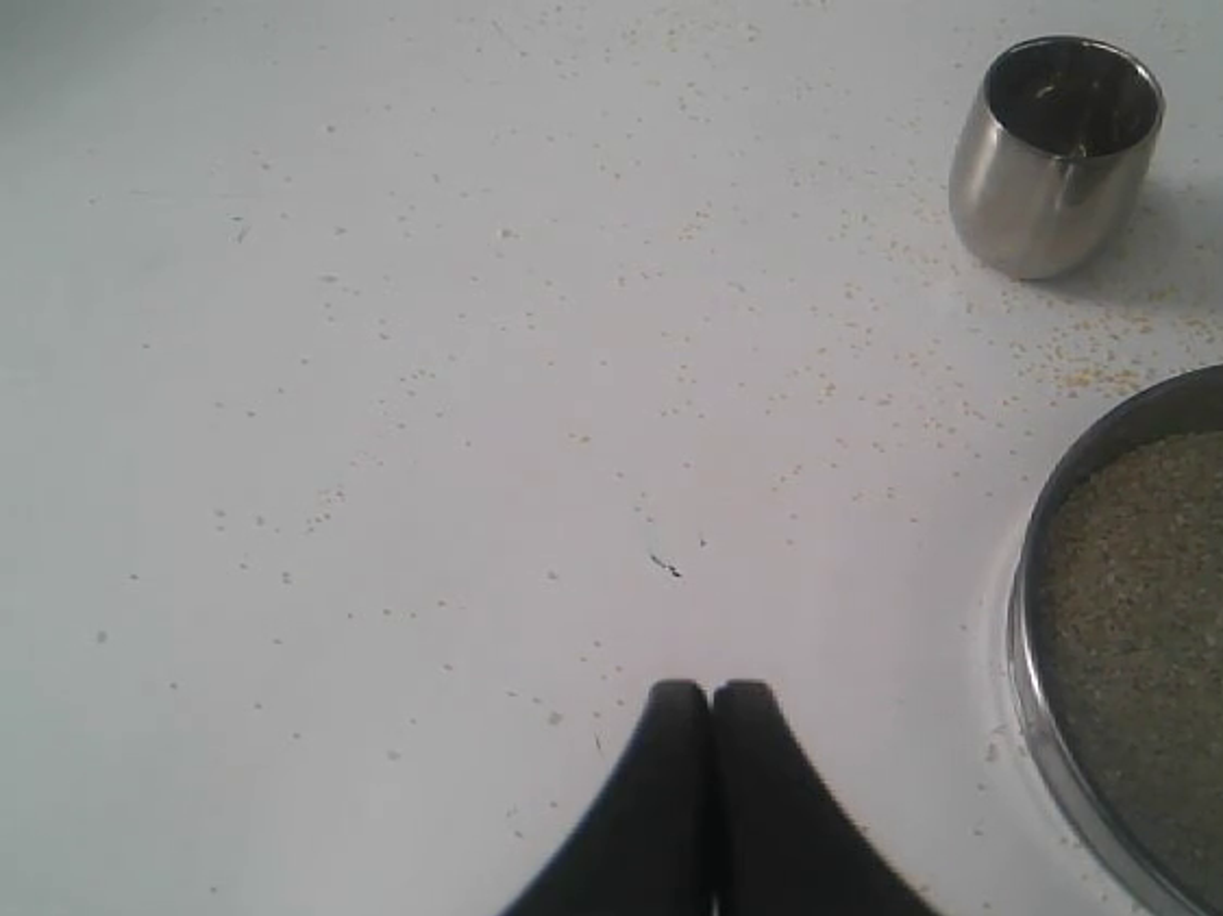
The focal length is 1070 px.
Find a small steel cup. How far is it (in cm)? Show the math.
Pixel: (1032, 190)
Edge pixels: (964, 126), (1138, 188)
Apparent size = √((1138 - 964)² + (188 - 126)²) = 185 px
Actual size ≈ 7.0 cm
Depth = focal length × actual size / apparent size = 1070 × 7.0 / 185 = 40.5 cm
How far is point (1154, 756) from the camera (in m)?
0.36
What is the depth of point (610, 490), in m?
0.42
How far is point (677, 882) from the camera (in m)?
0.08
